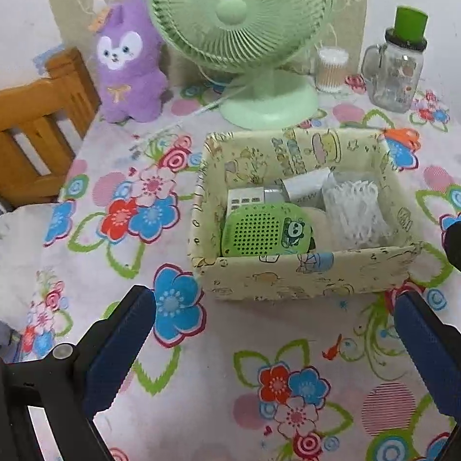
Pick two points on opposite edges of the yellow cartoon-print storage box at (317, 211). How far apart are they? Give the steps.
Actual size ≈ 19.5 cm
Endpoints: (191, 220), (407, 205)
Size in the image = √((407 − 191)² + (220 − 205)²) = 217 px
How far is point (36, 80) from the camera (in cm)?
44.9
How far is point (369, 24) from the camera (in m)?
0.490
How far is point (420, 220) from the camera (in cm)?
35.7
